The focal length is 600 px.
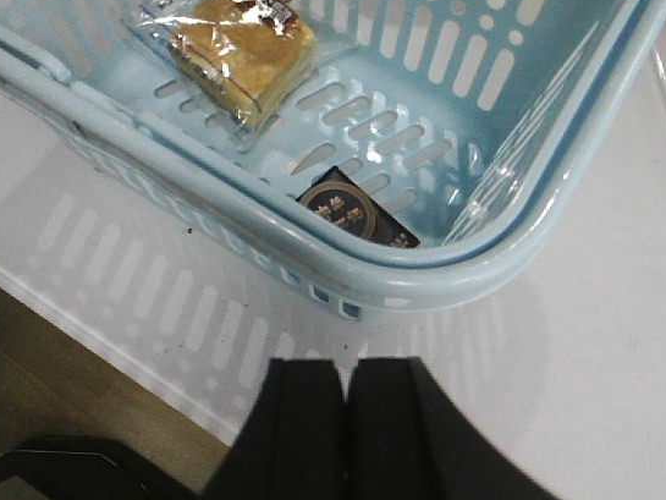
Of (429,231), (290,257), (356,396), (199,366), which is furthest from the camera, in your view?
(429,231)

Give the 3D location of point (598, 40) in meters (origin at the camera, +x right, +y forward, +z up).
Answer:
(0.103, 0.235, 0.082)

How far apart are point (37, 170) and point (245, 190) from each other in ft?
0.87

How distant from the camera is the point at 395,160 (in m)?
0.41

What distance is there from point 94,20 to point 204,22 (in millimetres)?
70

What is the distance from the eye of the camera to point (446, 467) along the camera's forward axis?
77 millimetres

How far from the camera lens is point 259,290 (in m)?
0.38

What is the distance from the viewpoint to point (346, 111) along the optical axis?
42.3 centimetres

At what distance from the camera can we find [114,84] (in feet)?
1.38

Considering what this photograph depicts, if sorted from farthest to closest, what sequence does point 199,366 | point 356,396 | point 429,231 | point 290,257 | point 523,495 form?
point 429,231 > point 199,366 > point 290,257 > point 356,396 > point 523,495

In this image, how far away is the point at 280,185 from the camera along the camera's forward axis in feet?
1.31

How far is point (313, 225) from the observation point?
0.640 ft

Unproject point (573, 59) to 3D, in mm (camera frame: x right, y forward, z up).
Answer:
(107, 269, 85)

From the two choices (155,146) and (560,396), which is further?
(560,396)

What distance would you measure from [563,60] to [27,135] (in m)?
0.34

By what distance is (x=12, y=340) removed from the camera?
108.6 cm

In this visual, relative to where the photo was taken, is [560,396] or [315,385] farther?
[560,396]

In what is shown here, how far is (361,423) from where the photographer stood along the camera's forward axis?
94 millimetres

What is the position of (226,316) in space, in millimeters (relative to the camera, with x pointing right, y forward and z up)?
(-66, 373, -41)

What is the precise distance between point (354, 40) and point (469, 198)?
0.14 m

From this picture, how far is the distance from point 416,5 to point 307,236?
0.759ft

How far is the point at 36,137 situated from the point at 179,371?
7.58 inches

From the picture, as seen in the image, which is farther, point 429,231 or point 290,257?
point 429,231
